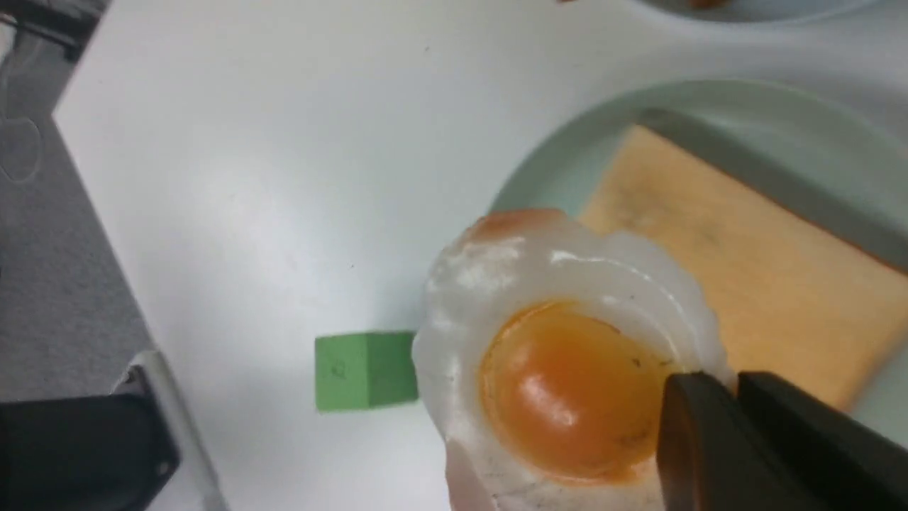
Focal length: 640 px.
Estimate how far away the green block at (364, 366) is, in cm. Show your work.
Actual size ≈ 3.5 cm
Edges: (362, 333), (367, 408)
Size in the image = √((367 - 362)² + (408 - 333)²) = 75 px
Depth = focal length · actual size / size in the image = 640 · 3.5 / 75 = 29.9 cm
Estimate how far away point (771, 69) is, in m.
0.242
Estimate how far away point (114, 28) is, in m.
0.530
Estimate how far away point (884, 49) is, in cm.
22.2
